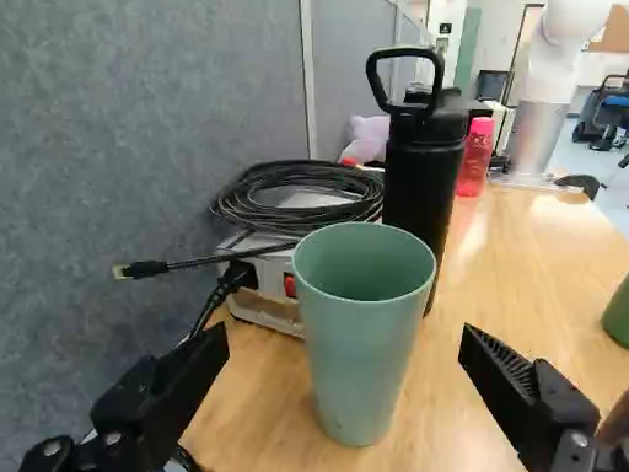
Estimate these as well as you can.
### What distance is there between the wooden table at [494, 461] and the gray wall at [100, 130]? Roughly is fine. Tell me briefly.
About 44 cm.

### Distance of the pink bottle at [476, 156] relative to the green cup at [364, 344]? Roughly is fine. Tell me briefly.
They're about 66 cm apart.

### What depth would a depth sensor at the camera report for point [408, 267]? Roughly is fine. Tell me briefly.
20 cm or so.

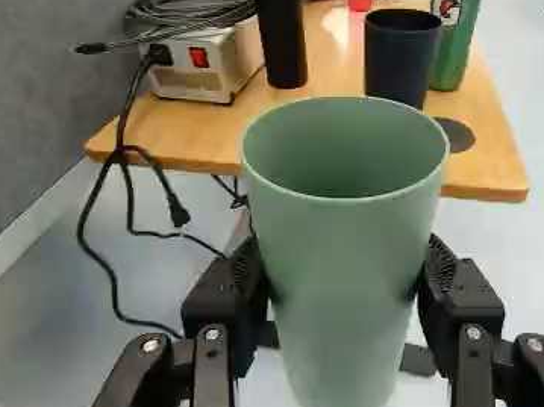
### What distance is there between the wooden table at [494, 149] and the green bottle at [458, 20]? Roughly is fine. Tell me briefly.
About 21 cm.

### Distance of the black bottle at [279, 5] relative to the dark cup at [402, 53]? Roughly is fine. Tell me briefly.
They're about 25 cm apart.

### What depth would a depth sensor at the camera report for the dark cup at [402, 53]? Roughly is fine. Tell me briefly.
36 cm or so.

